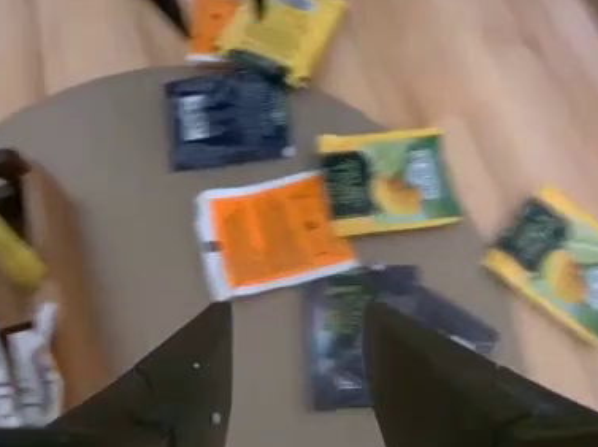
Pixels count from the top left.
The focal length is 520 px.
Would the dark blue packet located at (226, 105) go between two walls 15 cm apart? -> Yes.
